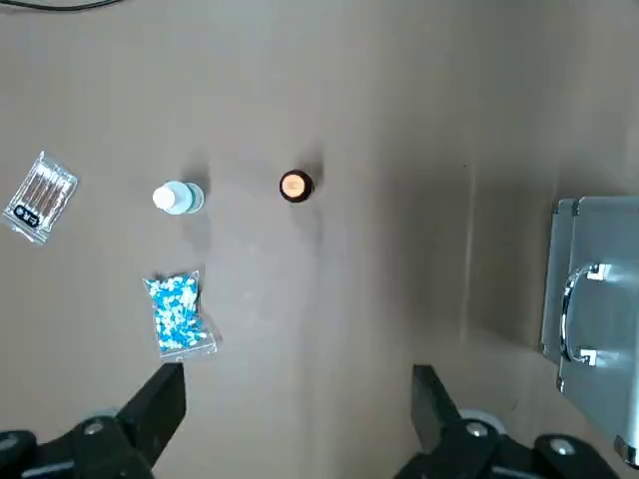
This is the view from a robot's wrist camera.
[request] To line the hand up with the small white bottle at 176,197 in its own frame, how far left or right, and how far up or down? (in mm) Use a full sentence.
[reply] The in-plane displacement from the gripper axis to the small white bottle at 176,197 amounts to 191 millimetres left and 68 millimetres up.
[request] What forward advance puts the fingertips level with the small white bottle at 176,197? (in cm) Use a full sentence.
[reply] Ignoring sideways offset, the small white bottle at 176,197 is ahead of the fingertips along the gripper's pointing direction by 36.6 centimetres.
